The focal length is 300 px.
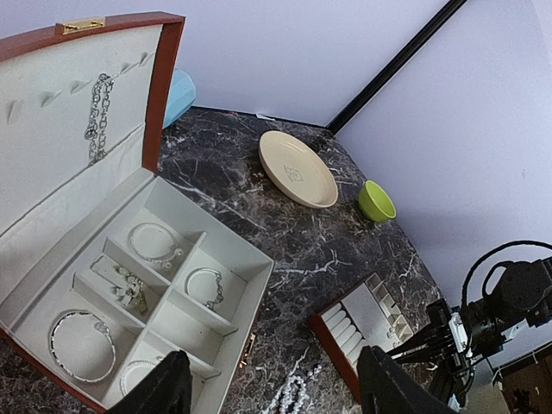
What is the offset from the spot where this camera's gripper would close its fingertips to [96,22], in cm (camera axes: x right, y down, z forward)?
(-9.9, -15.8, 3.1)

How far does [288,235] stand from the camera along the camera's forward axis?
0.483 metres

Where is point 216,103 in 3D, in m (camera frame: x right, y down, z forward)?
(-0.112, -0.227, 0.607)

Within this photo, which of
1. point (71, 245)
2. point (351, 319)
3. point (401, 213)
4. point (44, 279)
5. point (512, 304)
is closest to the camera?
point (44, 279)

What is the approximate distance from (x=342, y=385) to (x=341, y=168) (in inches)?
22.27

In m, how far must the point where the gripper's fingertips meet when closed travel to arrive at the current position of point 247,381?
0.241

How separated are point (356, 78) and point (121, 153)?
2.528 ft

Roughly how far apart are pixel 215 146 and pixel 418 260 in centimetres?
62.3

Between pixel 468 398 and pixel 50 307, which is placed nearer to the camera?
pixel 50 307

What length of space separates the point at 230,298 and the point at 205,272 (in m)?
0.043

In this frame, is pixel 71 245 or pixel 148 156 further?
pixel 148 156

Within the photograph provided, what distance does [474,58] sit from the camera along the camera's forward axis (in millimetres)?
648

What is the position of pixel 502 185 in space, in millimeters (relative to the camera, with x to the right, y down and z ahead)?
(655, -65, 649)

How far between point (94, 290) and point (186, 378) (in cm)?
19.2

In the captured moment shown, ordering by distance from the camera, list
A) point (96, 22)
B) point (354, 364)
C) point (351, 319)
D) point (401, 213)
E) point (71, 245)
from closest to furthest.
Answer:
1. point (96, 22)
2. point (71, 245)
3. point (354, 364)
4. point (351, 319)
5. point (401, 213)

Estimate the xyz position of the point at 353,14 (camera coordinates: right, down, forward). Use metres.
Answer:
(0.195, -0.448, 0.564)

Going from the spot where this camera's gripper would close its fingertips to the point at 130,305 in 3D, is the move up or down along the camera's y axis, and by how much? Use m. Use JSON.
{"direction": "down", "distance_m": 0.042}

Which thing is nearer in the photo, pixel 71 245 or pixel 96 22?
pixel 96 22

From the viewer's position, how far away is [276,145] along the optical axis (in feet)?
2.006

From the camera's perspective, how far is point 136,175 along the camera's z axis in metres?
0.293

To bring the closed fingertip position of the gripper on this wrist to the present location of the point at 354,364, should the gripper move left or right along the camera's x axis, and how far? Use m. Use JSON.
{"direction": "right", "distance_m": 0.117}

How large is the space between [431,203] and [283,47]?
610mm

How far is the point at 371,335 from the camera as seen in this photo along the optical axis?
1.369 feet

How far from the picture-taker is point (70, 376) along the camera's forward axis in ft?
0.605

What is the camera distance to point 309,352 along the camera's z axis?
0.362m

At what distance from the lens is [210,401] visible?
0.716 ft

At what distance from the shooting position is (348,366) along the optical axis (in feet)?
1.165
